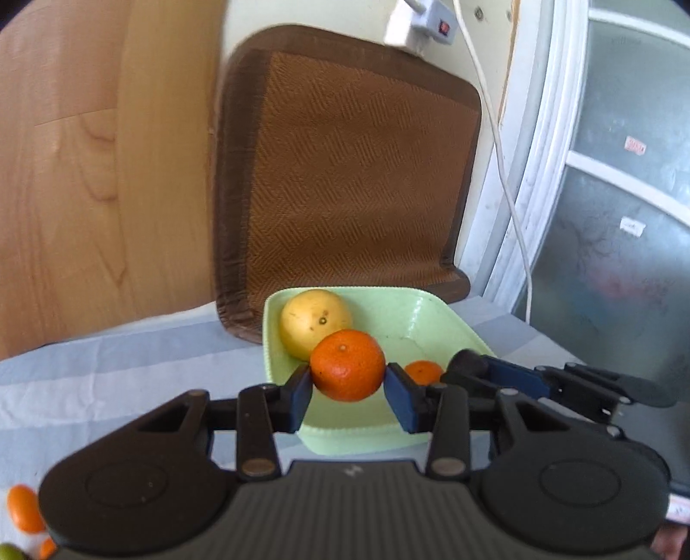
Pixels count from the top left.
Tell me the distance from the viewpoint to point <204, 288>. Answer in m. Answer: 0.328 metres.
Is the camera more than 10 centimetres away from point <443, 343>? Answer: Yes.
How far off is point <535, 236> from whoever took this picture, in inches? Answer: 18.0 inches.
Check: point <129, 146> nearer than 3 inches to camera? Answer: No.
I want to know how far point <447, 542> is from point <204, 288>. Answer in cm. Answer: 34.3 centimetres.
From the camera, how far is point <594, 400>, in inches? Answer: 5.6 inches.
